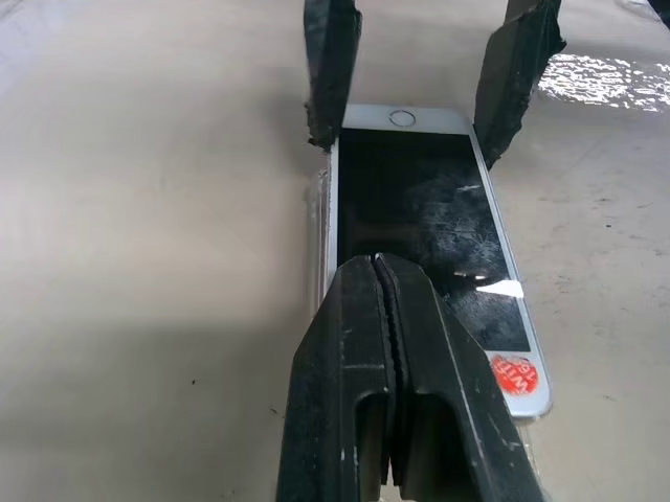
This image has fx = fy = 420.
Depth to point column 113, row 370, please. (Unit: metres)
Somewhere near 0.109 metres.
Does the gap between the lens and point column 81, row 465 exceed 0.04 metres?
yes
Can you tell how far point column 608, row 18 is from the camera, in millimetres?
258 millimetres.
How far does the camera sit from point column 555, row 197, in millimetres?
Close to 156 millimetres.
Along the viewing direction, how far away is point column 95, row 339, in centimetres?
I'd estimate 11.4 centimetres.
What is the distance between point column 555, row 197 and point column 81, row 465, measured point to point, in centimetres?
The distance is about 17.1 centimetres.
